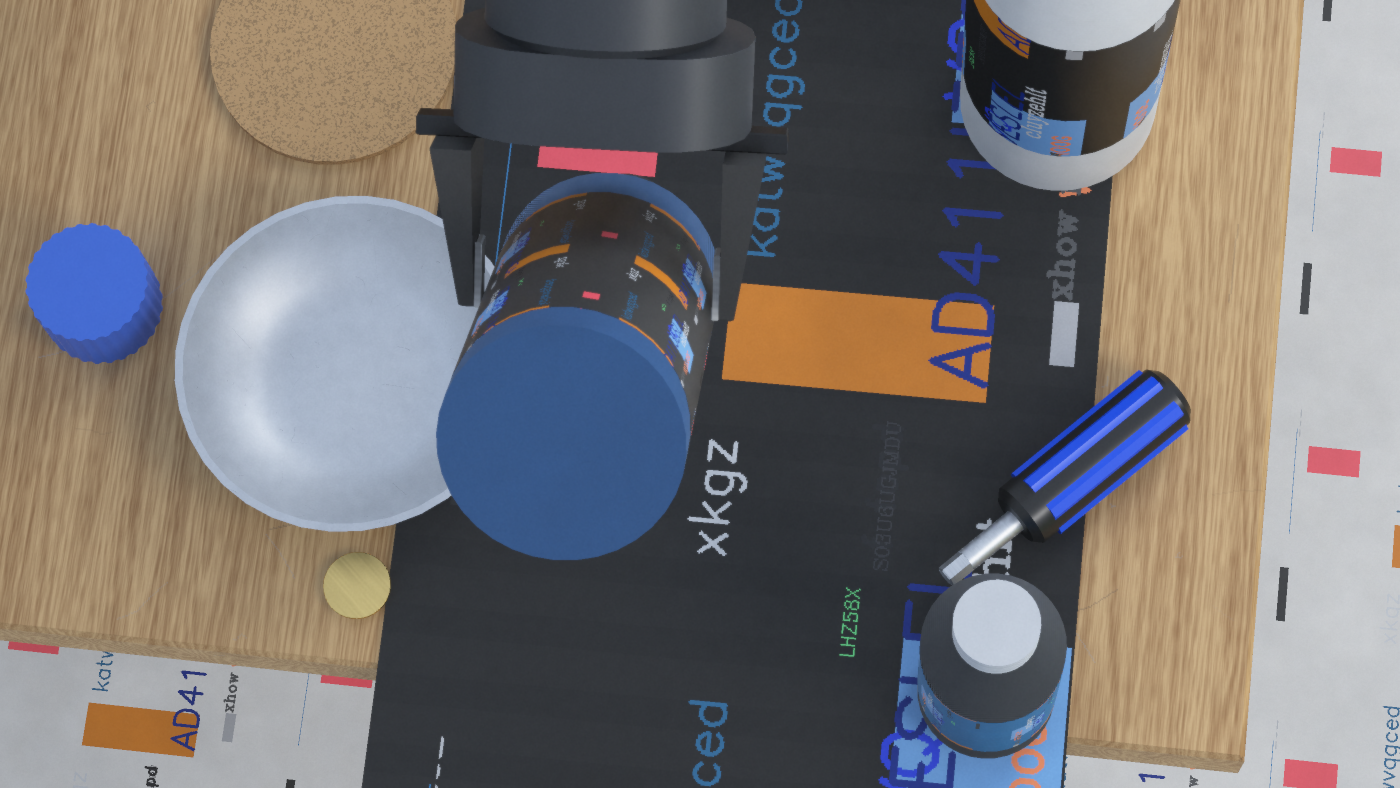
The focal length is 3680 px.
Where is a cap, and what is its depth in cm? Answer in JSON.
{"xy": [94, 293], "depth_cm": 139.2}
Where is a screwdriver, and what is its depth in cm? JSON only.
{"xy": [1081, 466], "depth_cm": 136.1}
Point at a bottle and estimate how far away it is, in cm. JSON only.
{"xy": [581, 370], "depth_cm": 97.2}
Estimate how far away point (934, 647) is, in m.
1.278
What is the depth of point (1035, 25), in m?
1.261
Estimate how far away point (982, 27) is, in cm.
130.6
